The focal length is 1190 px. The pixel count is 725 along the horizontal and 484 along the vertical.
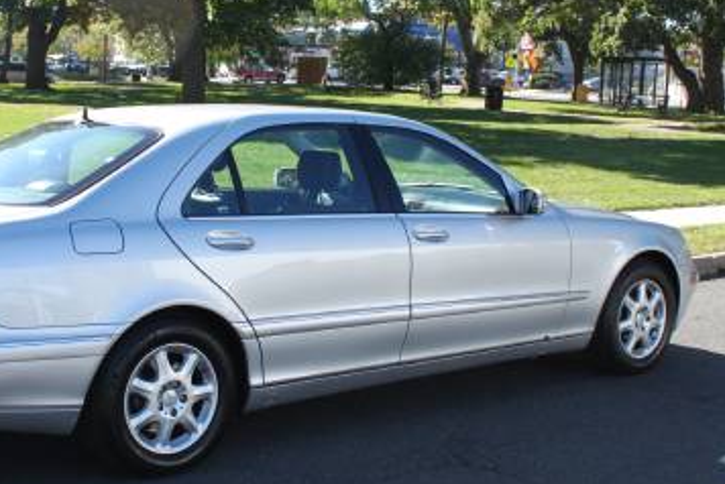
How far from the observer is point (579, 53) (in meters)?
62.1

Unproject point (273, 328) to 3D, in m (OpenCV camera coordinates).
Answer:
(-0.38, 0.37, 5.10)

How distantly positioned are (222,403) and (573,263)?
229cm

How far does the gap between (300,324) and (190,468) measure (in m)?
0.78

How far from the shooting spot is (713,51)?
4680 cm

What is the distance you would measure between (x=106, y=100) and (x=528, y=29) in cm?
1471

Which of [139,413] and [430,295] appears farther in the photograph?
[430,295]

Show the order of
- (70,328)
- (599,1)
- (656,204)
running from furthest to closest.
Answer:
1. (599,1)
2. (656,204)
3. (70,328)

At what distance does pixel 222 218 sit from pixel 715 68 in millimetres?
45527

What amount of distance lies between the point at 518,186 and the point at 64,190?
2.50 metres

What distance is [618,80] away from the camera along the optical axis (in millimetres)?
52943

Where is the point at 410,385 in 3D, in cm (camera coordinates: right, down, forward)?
(27, 80, 668)

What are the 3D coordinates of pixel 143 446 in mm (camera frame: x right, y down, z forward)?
(-888, 830, 4792)

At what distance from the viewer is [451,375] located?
6.96 meters

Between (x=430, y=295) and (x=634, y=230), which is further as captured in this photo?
(x=634, y=230)

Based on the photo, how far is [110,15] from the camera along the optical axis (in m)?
52.3

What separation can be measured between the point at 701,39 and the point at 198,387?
43.7 m

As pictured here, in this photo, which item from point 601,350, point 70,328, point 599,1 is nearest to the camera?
point 70,328

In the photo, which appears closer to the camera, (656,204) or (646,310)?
(646,310)

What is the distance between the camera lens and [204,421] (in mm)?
4962

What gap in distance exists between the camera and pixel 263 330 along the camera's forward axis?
5.06 metres

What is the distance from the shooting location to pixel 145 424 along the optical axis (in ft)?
15.7

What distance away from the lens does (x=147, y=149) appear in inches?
199
